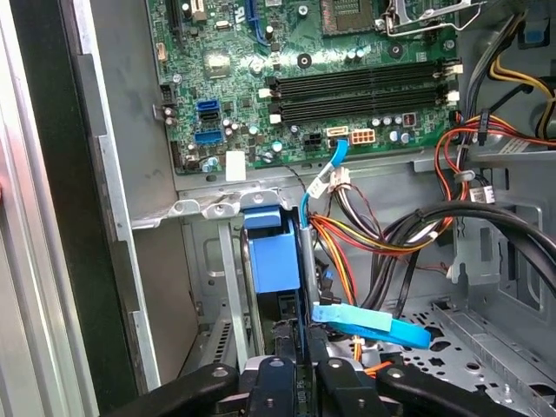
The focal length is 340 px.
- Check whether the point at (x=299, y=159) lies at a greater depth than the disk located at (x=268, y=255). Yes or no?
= Yes.
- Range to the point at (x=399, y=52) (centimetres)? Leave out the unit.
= 28.1
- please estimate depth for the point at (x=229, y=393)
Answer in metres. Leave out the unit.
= 0.102
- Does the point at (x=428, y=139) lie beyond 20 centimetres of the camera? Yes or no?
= Yes.
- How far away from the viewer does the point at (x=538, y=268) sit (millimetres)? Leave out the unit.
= 195
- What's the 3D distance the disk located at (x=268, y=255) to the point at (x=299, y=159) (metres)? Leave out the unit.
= 0.150
